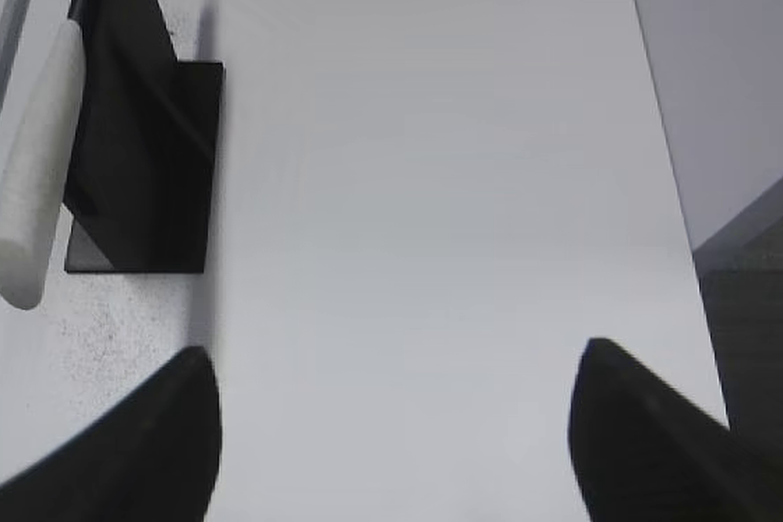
The sideways correction needed to align the end effector with the black stand at 140,179 is 14 cm left.
The along-axis distance from the fingertips to the black stand at 140,179 works out to 26 cm.
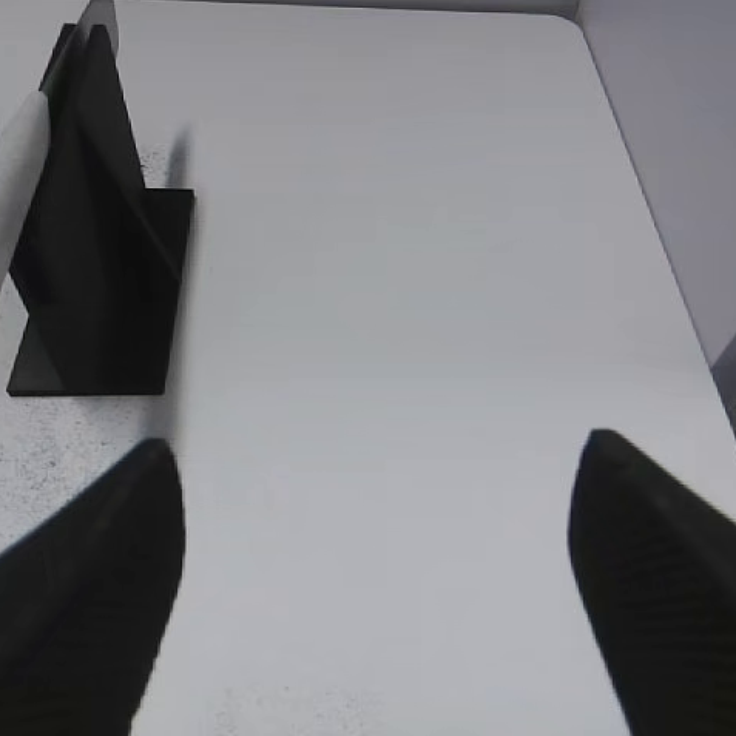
The sideways correction needed to align the end effector with the black stand at 97,264 is 14 cm left.
The along-axis distance from the fingertips to the black stand at 97,264 works out to 27 cm.
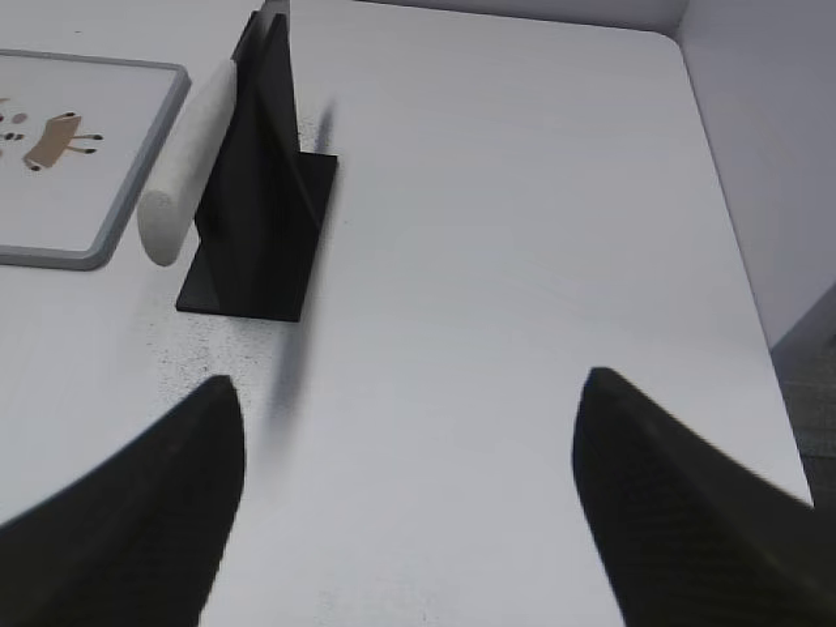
The sideways correction needed to align the end effector with the black stand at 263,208 is 9 cm left.
The along-axis distance from the fingertips to the black stand works out to 29 cm.
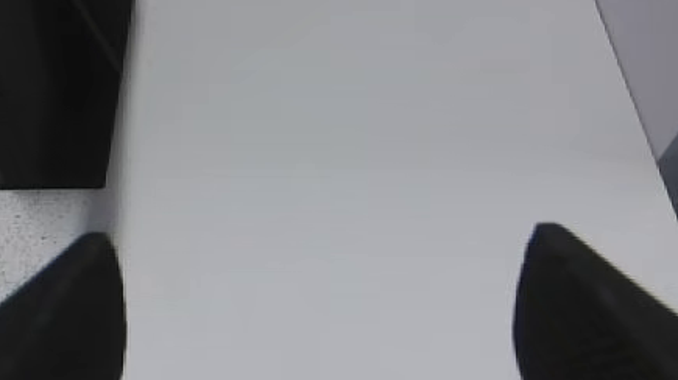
The sideways correction needed to align the end effector with the black stand at 38,56 is 14 cm left.
The along-axis distance from the fingertips to the black stand at 38,56 works out to 27 cm.
